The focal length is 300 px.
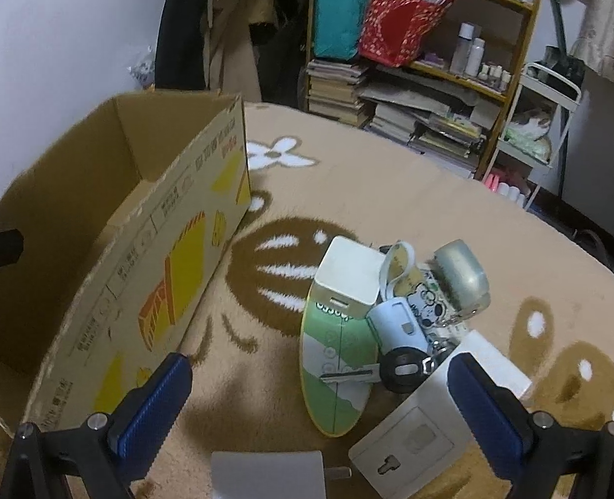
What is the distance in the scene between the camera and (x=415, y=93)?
89.5cm

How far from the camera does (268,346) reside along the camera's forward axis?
20.3cm

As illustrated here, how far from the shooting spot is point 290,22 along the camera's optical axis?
2.995 ft

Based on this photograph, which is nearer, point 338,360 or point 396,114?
point 338,360

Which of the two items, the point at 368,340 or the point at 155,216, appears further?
the point at 368,340

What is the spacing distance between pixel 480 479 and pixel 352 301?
6.33 inches

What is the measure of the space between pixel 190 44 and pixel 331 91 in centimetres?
52.7

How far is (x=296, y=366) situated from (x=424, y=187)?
0.252 meters

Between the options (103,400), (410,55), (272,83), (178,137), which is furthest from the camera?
(272,83)

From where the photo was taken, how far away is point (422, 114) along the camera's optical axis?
89.8 cm

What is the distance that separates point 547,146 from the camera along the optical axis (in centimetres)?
70.7

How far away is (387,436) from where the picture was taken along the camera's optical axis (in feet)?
0.484

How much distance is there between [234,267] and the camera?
24.5 centimetres

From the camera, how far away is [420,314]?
0.200 meters

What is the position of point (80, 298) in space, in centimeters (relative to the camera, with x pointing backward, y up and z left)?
(-9.4, -1.7, 9.0)

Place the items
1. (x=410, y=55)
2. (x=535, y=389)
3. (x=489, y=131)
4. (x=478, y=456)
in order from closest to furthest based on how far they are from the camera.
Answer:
1. (x=478, y=456)
2. (x=535, y=389)
3. (x=410, y=55)
4. (x=489, y=131)

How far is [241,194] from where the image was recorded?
0.256 meters

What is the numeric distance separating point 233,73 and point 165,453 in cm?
113.8

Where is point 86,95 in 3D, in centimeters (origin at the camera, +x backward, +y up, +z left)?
(-81.1, 59.1, 83.3)

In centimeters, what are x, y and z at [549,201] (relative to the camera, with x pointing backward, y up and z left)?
(-97.1, 22.4, -101.9)

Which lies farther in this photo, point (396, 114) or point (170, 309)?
point (396, 114)

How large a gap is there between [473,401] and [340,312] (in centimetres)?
14.3

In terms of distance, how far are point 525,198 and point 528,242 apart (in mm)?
790
